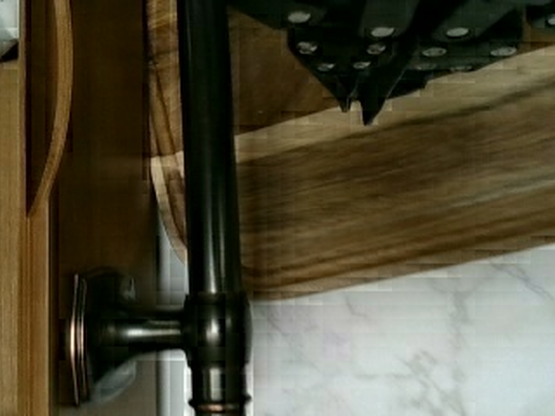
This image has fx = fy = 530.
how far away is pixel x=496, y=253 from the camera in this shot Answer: About 25.8 centimetres.
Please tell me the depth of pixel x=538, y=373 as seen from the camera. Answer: Maybe 26.1 centimetres.
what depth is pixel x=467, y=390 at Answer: I'd say 26.6 centimetres.
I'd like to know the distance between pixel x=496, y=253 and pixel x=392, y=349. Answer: approx 6.9 centimetres
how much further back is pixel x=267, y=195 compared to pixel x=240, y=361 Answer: Pixel x=267, y=195 sits 7.3 centimetres further back.
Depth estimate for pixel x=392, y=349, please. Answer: 27.3 centimetres, roughly.
